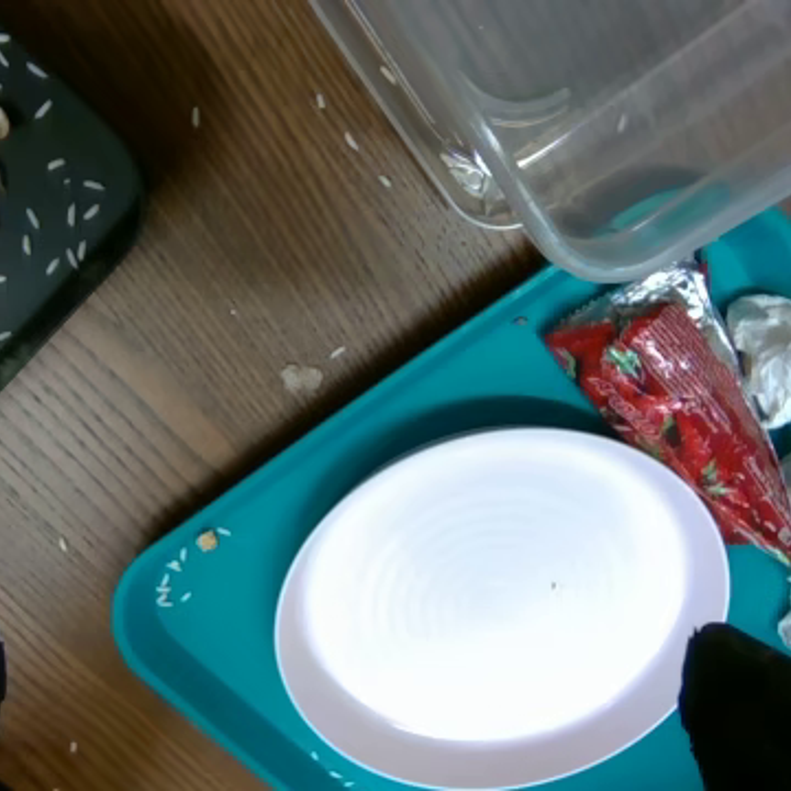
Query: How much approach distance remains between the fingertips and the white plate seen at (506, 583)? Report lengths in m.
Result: Something like 0.166 m.
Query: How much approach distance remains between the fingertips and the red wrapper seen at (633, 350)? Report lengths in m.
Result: Something like 0.153 m.
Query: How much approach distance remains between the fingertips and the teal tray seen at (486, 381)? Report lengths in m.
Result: Something like 0.174 m.
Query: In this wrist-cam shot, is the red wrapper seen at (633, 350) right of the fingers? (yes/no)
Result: Yes
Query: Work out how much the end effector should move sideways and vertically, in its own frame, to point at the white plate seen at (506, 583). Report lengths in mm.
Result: Go 68 mm to the right and 131 mm down.
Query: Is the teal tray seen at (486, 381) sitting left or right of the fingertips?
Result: Confirmed: right.
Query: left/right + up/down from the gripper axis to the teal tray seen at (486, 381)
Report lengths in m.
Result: Aligning the claw with the teal tray seen at (486, 381) in the gripper frame takes 0.053 m to the right and 0.041 m down.
